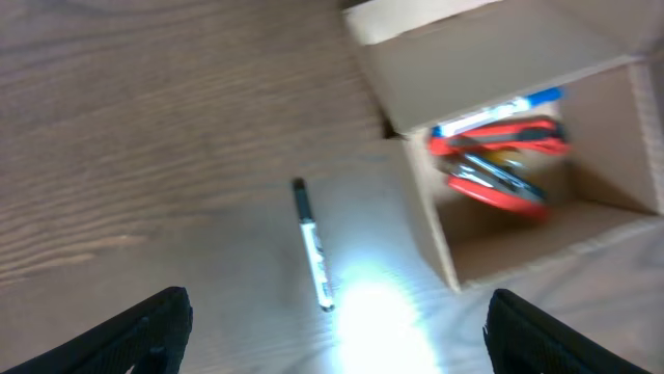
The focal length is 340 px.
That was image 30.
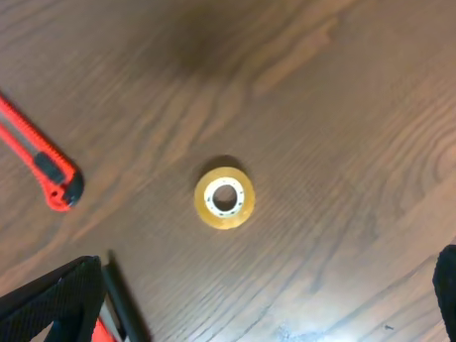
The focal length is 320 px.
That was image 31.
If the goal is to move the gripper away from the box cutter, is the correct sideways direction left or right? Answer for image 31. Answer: right
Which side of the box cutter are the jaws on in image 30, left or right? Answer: left
